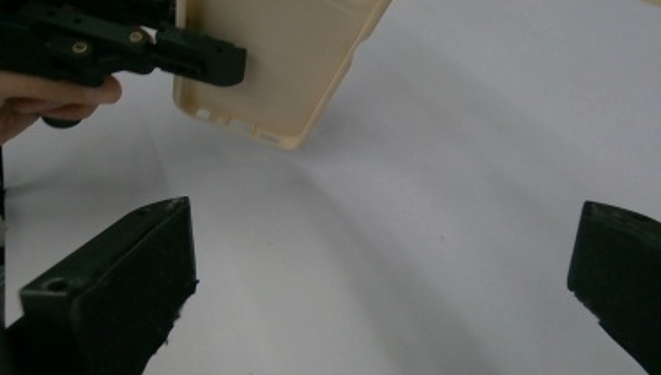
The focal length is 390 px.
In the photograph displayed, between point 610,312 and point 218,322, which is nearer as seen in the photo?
point 610,312

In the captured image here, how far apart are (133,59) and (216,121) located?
68 millimetres

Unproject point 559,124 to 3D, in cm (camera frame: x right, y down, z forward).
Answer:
(14.6, -4.0, 23.9)

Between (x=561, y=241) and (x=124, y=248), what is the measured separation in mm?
208

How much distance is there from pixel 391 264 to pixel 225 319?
10.2cm

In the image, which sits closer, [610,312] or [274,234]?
[610,312]

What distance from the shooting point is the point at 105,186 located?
31.9cm

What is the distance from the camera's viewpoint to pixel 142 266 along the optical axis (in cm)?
6.8

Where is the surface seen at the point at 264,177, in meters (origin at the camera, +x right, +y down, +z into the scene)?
(-0.047, -0.007, 0.278)

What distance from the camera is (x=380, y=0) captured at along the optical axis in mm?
157

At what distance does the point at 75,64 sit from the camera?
0.531 feet

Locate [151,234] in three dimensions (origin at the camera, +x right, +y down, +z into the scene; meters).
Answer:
(-0.033, 0.009, 0.071)

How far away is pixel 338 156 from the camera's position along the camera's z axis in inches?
10.68

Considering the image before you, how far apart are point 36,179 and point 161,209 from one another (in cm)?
35.2

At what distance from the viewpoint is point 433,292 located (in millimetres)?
204

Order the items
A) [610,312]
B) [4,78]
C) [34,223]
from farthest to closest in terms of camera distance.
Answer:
[34,223]
[4,78]
[610,312]

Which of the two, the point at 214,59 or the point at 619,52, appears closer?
the point at 214,59

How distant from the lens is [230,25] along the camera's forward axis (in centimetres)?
18.1

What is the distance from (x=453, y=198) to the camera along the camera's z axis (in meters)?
0.230

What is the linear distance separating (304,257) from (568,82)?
0.213m

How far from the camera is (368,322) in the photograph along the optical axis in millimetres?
204

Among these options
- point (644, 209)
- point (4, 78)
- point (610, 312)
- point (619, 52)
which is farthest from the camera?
point (619, 52)

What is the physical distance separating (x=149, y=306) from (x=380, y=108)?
0.240 meters
